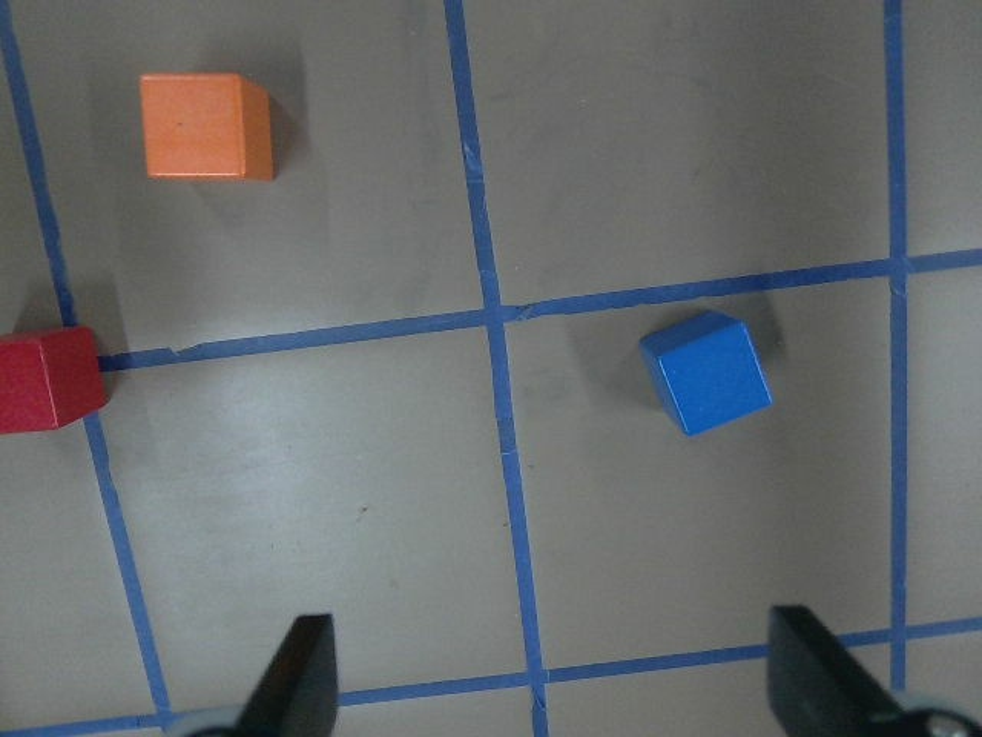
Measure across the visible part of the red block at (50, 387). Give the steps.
True span ≈ 5.0 cm
Edges: (44, 332), (55, 427)
Span in the image = √((55 - 44)² + (427 - 332)²) = 96 px
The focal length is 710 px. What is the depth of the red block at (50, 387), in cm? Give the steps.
Depth = focal length × true span / span in the image = 710 × 5.0 / 96 = 37.0 cm
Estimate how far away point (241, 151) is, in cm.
35.2
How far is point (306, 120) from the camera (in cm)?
39.6
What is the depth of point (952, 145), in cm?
40.4
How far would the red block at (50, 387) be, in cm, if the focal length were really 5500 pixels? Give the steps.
Depth = focal length × true span / span in the image = 5500 × 5.0 / 96 = 286.5 cm
